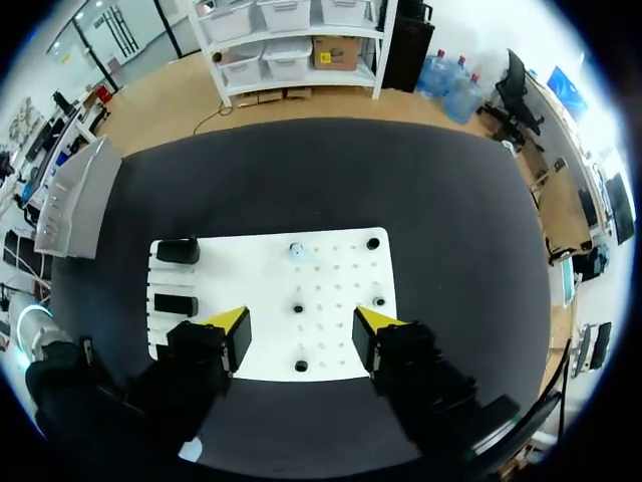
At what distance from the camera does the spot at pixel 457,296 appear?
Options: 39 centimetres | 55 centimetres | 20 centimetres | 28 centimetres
20 centimetres

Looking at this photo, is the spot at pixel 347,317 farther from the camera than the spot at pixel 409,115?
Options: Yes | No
No

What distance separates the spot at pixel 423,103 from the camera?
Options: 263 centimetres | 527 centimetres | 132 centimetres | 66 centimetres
132 centimetres

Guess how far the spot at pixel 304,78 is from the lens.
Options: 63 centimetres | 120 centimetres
120 centimetres

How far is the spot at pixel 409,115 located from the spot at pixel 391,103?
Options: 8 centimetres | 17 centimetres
17 centimetres

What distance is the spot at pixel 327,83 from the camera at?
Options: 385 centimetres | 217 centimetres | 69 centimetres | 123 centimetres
123 centimetres

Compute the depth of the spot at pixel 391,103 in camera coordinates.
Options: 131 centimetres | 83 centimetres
131 centimetres

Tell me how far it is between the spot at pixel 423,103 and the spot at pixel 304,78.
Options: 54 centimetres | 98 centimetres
98 centimetres

